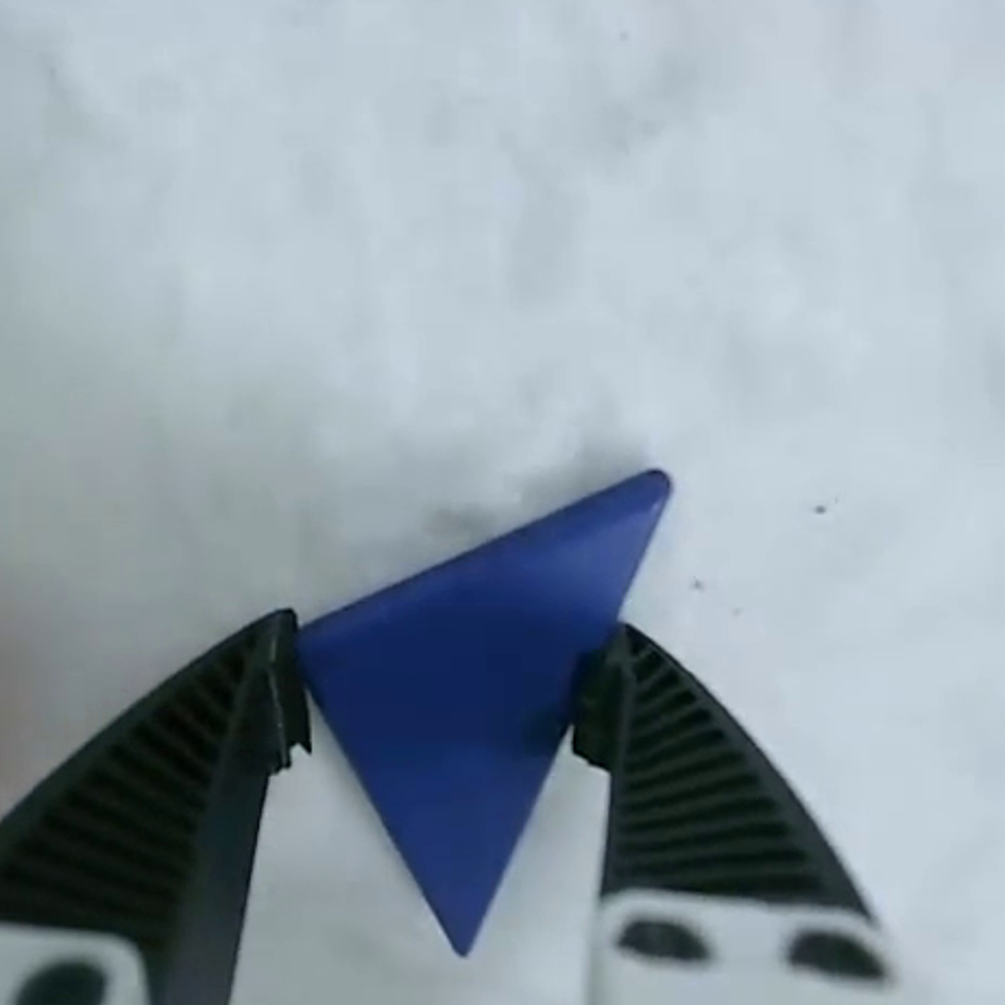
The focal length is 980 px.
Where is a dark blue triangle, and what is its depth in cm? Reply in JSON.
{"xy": [474, 694], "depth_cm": 11.3}
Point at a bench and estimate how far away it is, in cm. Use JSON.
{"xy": [338, 236], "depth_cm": 10.4}
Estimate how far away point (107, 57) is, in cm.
10.1
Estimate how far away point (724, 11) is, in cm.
9.5
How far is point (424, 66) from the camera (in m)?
0.10
